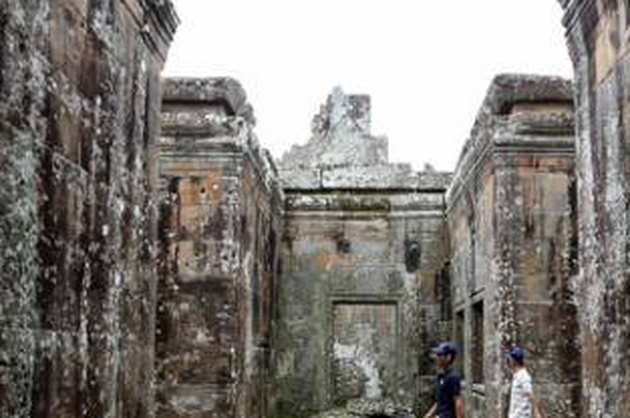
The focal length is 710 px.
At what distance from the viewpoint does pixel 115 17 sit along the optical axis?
17.5ft

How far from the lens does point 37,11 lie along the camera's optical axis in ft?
13.8

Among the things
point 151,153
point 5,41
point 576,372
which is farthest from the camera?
point 576,372

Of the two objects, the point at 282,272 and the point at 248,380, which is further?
the point at 282,272

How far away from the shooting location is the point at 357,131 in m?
18.2

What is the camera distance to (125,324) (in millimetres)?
5284

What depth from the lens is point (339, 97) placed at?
61.0ft

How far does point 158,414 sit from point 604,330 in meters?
6.43

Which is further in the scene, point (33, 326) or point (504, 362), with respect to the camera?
point (504, 362)

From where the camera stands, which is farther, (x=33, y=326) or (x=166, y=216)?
(x=166, y=216)

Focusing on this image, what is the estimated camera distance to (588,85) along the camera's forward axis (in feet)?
18.5

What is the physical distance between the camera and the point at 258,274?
11.5 m

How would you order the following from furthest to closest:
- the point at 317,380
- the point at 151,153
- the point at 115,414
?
the point at 317,380 > the point at 151,153 > the point at 115,414

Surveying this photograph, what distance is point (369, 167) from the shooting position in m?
15.1

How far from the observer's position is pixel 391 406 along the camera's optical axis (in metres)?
12.3

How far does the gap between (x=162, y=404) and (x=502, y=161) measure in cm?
564

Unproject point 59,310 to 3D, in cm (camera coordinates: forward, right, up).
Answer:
(421, -145, -61)

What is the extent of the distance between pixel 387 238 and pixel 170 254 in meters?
5.56

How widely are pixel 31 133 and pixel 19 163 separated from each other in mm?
226

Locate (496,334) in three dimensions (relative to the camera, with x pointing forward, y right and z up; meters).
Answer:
(9.43, 2.51, -1.74)

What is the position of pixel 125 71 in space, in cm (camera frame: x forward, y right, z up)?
(548, -132, 94)

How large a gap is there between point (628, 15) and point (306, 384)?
10.4 m

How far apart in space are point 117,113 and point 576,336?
6586 mm
